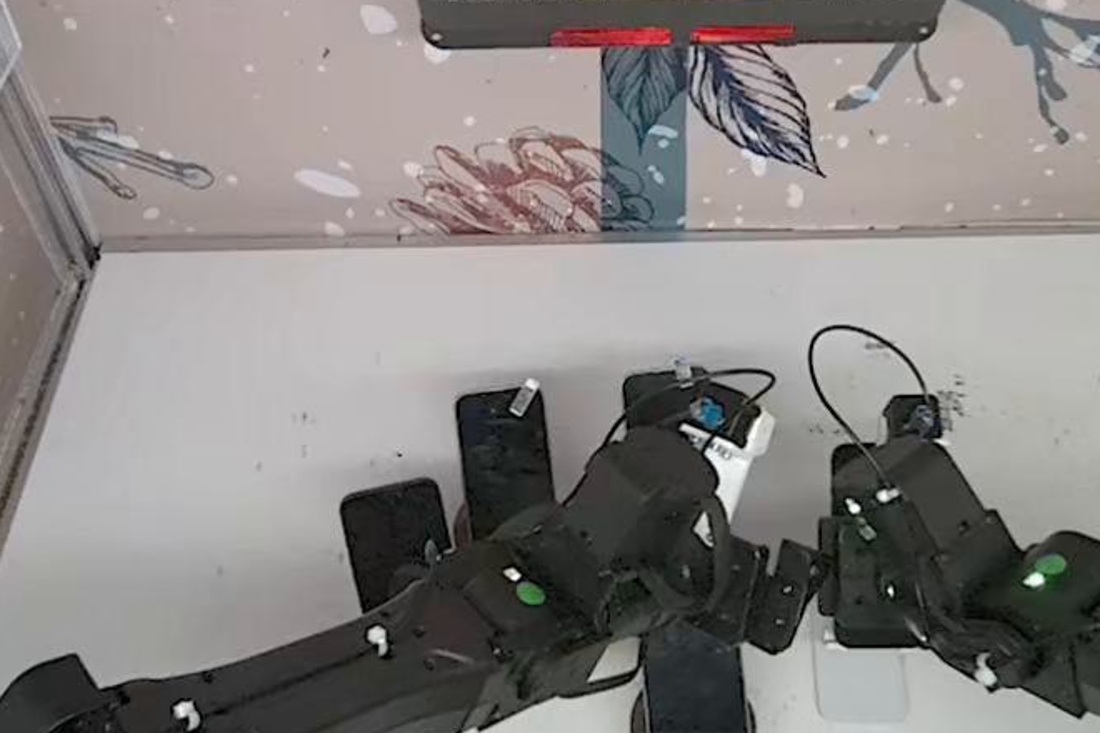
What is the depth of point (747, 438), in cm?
73.5
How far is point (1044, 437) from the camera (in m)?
1.08
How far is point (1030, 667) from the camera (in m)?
0.60
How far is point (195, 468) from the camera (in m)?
1.06
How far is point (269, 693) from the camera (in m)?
0.50
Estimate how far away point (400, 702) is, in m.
0.53
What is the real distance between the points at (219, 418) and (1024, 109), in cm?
81.7
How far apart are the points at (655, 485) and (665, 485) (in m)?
0.006
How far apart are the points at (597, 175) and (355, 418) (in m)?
0.35
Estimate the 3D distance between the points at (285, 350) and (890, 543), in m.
0.68
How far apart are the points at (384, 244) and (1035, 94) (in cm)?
66.8
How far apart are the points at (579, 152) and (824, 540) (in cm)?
55.2
